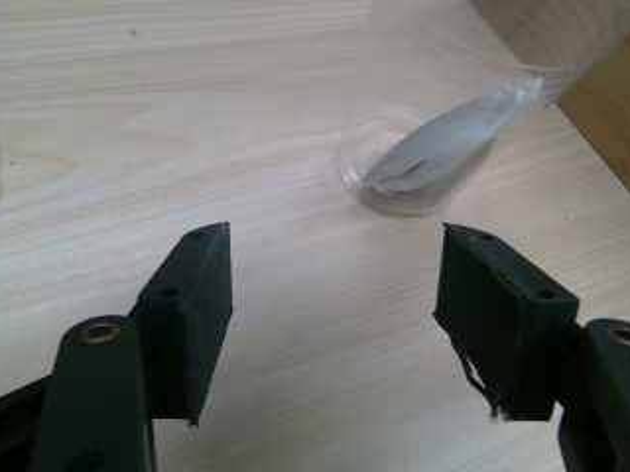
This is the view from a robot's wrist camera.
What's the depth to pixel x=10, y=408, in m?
0.06 meters or so.
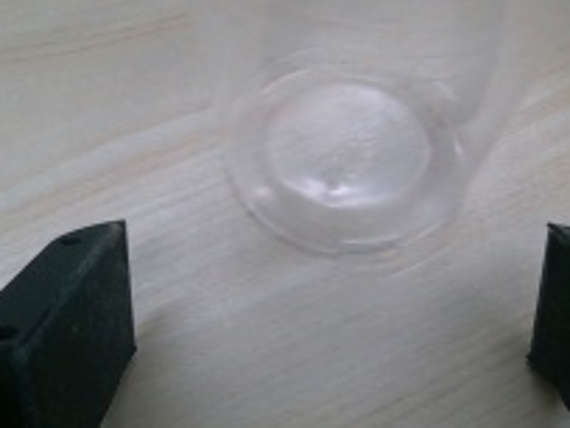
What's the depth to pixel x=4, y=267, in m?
0.11 meters or so.
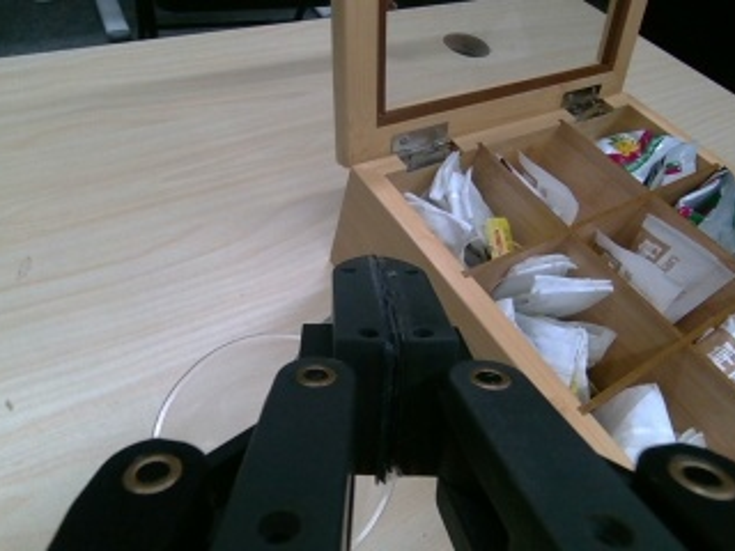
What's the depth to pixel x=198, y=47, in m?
0.43 meters or so.
